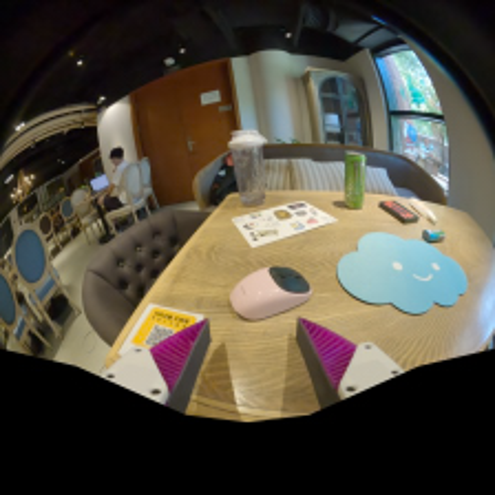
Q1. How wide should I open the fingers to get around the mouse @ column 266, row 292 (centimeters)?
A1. 5.8 centimeters.

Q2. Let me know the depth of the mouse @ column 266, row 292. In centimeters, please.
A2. 22.7 centimeters.

